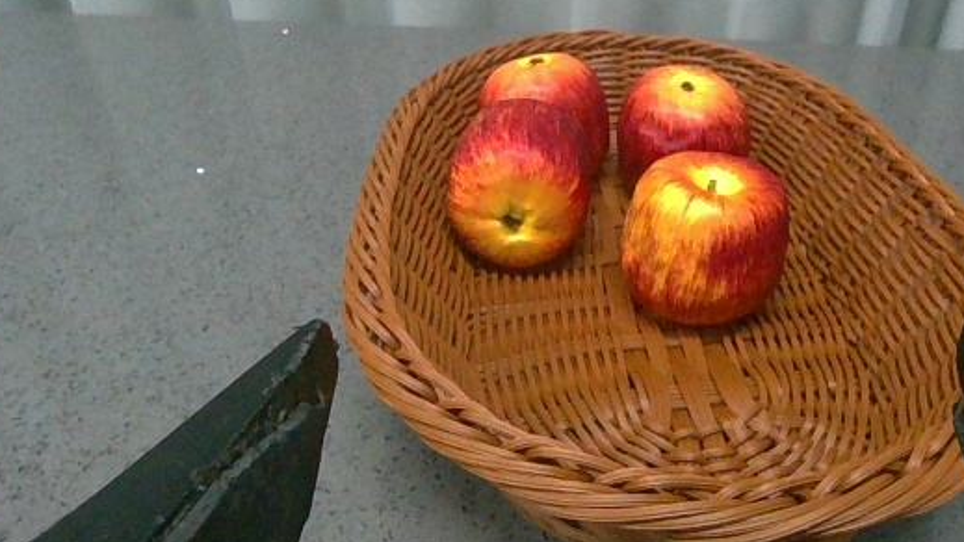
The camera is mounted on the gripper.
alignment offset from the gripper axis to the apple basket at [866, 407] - right: 10.1 cm / down: 14.0 cm
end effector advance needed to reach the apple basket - 11.5 cm
